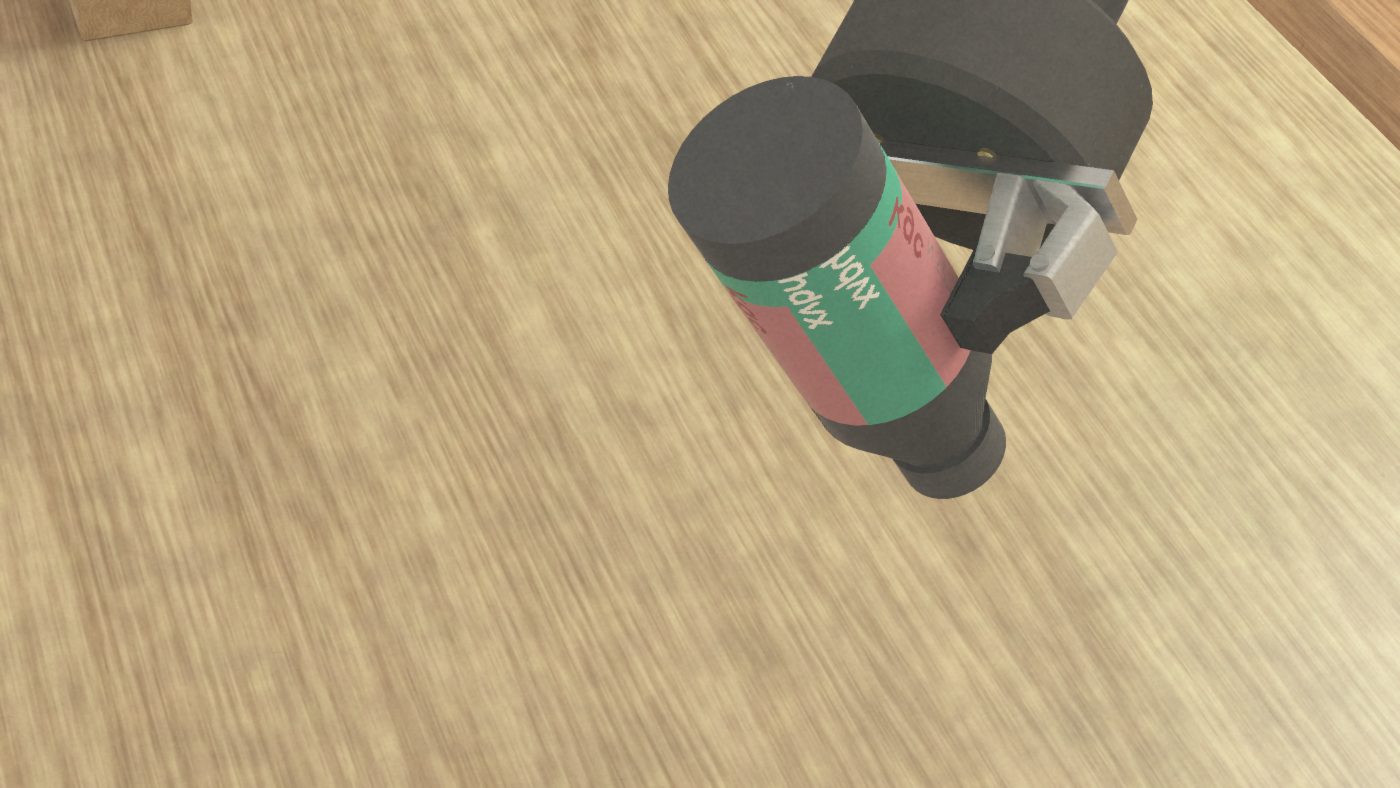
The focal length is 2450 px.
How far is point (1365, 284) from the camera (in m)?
2.305
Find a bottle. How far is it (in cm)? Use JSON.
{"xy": [839, 277], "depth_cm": 57.6}
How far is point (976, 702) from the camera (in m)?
1.883
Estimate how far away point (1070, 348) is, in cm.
221.7
